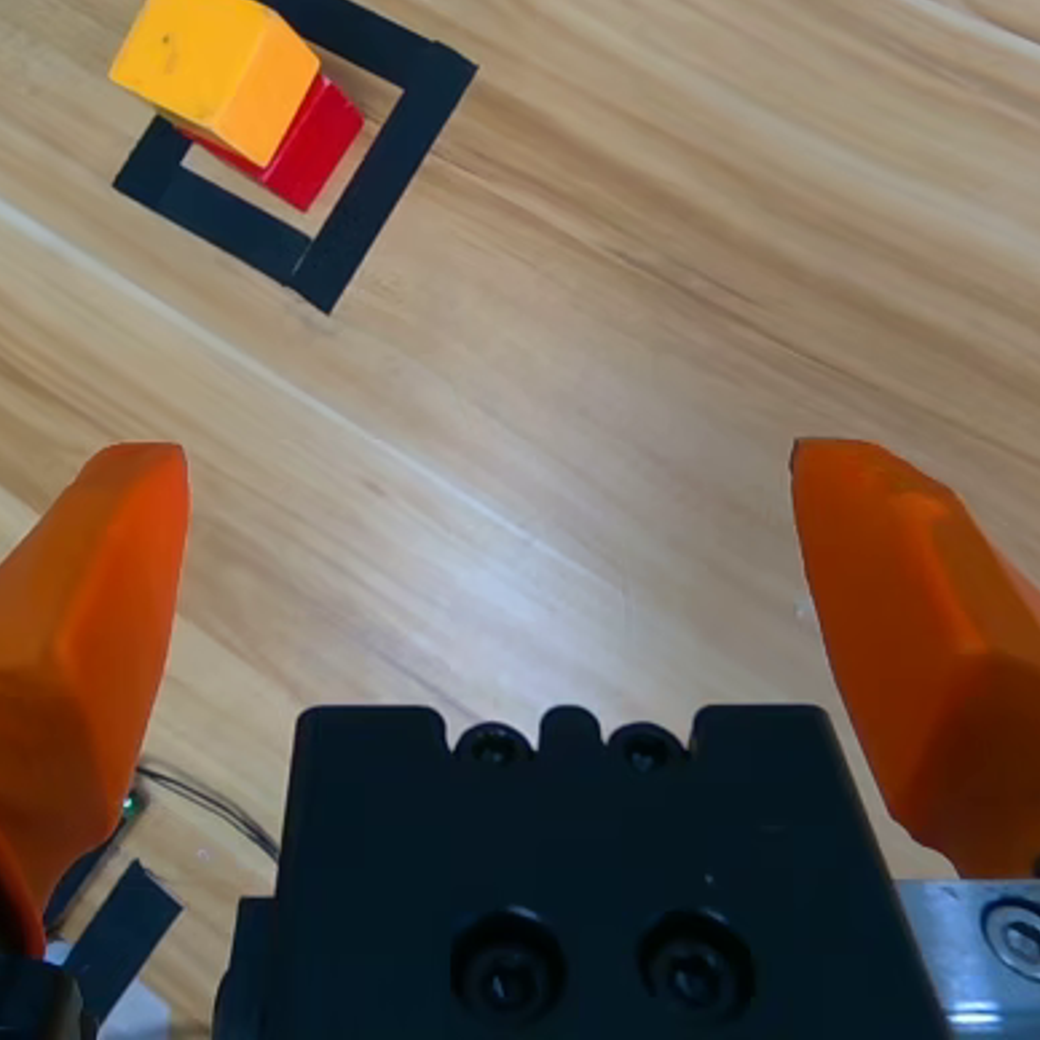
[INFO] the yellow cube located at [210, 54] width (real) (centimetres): 5.3
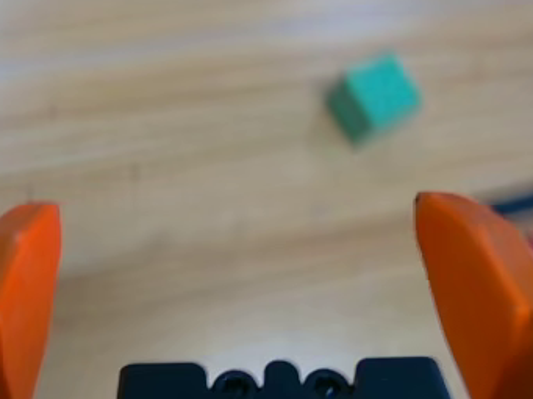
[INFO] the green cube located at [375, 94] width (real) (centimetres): 5.3
